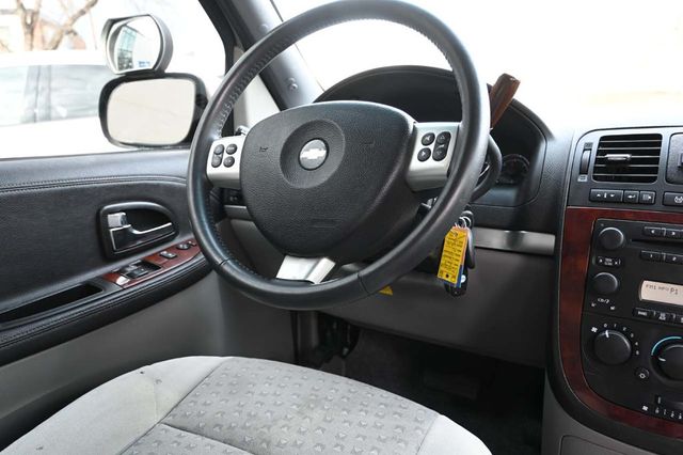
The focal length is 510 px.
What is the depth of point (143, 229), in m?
0.805
